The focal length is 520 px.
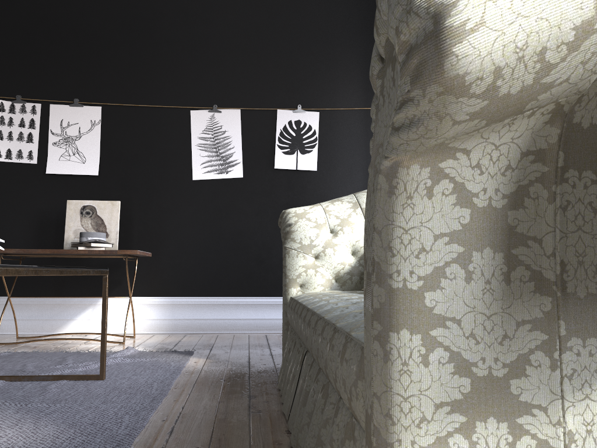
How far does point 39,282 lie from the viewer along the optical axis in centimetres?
459

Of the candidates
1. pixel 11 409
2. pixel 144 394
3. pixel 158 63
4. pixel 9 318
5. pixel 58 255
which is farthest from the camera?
pixel 158 63

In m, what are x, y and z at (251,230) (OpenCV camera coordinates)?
(-0.44, -0.03, 4.81)

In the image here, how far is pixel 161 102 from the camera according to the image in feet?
15.8

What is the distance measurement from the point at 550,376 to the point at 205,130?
444cm

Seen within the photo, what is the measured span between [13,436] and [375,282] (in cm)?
152

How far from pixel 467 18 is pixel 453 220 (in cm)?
28

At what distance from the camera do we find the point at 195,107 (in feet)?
15.8

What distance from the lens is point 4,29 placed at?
4729 mm

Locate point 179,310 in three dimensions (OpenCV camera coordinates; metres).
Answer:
(-1.08, 0.68, 4.67)

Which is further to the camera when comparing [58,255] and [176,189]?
[176,189]

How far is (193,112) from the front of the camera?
4837 millimetres

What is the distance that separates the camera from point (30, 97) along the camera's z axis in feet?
15.4

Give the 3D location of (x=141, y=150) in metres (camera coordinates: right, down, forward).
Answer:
(-1.44, -0.78, 4.77)

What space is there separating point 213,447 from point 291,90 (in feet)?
12.8

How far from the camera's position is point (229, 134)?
4856 millimetres

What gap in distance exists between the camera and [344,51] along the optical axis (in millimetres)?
5029

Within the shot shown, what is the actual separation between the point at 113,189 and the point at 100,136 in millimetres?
505

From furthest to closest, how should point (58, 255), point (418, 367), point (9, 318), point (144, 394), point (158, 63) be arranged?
point (158, 63), point (9, 318), point (58, 255), point (144, 394), point (418, 367)

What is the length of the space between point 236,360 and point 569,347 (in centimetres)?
267

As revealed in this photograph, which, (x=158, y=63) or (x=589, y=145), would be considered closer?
(x=589, y=145)

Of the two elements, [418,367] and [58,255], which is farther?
[58,255]

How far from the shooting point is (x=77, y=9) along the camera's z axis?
481cm
